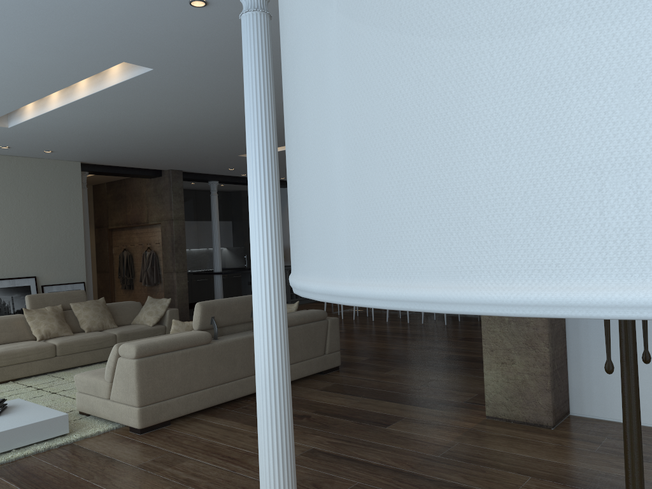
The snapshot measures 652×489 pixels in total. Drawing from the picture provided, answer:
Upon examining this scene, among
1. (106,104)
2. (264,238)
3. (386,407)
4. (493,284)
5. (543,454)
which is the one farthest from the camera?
(106,104)

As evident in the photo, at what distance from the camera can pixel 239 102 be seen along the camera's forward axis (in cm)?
612

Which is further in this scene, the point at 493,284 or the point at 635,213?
the point at 493,284

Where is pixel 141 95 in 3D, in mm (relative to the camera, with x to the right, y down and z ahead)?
(-1858, -1499, 5692)

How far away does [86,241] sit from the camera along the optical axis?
32.5ft

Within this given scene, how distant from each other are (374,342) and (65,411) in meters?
4.19

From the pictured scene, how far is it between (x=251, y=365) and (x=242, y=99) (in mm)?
2779

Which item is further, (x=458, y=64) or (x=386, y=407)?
(x=386, y=407)

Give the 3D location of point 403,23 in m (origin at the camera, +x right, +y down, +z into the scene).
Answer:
(0.05, -0.14, 0.35)

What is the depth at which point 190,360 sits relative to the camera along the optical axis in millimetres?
4753

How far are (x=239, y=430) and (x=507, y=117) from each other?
14.4ft

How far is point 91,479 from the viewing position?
355cm

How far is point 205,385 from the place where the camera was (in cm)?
487

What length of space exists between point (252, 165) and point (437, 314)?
27.1ft

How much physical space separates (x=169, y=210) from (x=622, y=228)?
11.1 metres

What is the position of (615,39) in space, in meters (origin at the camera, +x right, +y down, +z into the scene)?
(0.14, -0.10, 0.28)

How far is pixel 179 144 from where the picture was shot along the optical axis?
8.39 m

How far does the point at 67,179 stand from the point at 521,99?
9.99 metres

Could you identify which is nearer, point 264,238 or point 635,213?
point 635,213

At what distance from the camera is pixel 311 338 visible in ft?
19.5

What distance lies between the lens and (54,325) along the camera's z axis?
717 centimetres

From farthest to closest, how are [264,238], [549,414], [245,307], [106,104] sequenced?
1. [106,104]
2. [245,307]
3. [549,414]
4. [264,238]

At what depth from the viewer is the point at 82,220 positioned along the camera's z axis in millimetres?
9419
